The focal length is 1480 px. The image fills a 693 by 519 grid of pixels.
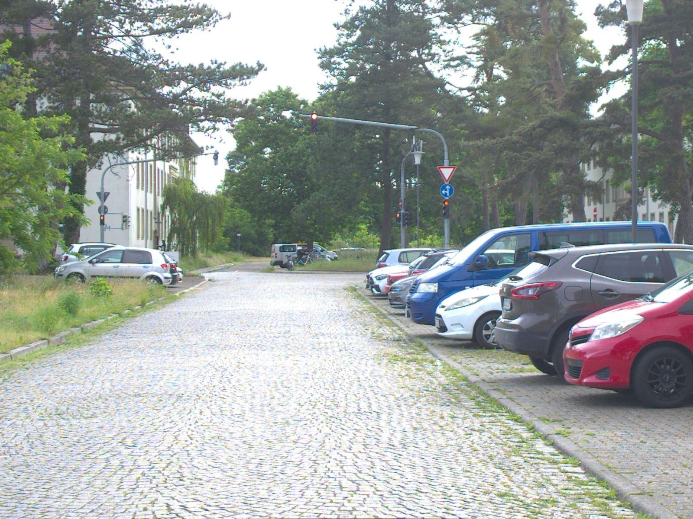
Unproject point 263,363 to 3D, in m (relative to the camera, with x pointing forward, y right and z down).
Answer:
(18.92, -1.06, 1.32)

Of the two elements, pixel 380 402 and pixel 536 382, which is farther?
pixel 536 382

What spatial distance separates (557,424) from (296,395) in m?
3.05

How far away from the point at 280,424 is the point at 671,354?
393 cm

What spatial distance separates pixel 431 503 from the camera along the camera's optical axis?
8.89 metres

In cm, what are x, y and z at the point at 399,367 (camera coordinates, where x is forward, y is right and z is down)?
(1897, 67, 137)

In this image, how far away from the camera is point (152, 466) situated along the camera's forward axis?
10171 millimetres

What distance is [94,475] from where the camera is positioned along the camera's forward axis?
986cm

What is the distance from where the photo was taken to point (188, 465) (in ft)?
33.6

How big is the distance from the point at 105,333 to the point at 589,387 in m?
14.3

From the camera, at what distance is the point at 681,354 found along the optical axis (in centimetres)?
1405

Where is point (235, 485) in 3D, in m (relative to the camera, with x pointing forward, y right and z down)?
(9.40, -0.70, 1.42)

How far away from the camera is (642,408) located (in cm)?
1438

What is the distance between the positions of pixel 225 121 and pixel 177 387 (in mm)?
52627

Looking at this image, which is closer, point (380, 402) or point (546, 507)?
point (546, 507)

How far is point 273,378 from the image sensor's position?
55.2 feet

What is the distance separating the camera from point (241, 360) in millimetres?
19373

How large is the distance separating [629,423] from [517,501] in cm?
442

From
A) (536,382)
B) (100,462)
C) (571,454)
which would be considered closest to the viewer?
(100,462)

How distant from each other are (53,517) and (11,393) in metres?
7.50

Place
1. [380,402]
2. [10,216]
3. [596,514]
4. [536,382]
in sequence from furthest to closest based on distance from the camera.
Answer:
[10,216], [536,382], [380,402], [596,514]

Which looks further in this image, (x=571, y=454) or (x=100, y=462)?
(x=571, y=454)

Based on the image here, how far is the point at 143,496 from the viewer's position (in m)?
8.93
